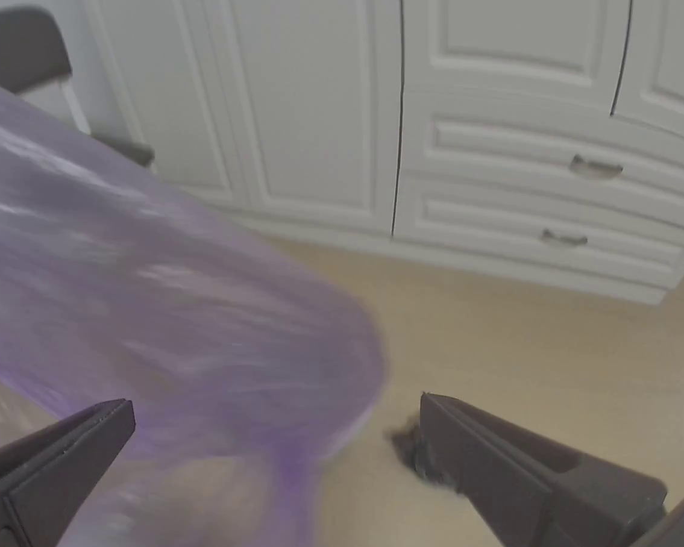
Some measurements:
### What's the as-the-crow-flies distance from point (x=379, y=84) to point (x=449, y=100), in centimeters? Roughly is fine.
13 centimeters

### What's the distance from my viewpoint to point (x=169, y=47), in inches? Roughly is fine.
21 inches

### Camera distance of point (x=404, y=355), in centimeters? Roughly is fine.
66 centimeters

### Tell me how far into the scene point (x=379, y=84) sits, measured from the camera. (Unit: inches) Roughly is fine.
21 inches

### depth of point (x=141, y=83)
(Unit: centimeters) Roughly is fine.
62 centimeters

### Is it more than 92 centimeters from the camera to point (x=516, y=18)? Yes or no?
no

